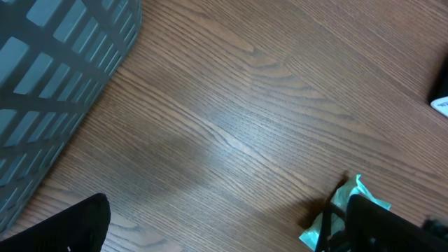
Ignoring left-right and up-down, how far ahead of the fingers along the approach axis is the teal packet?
0.177m.
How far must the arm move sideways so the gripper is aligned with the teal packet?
0.182m right.
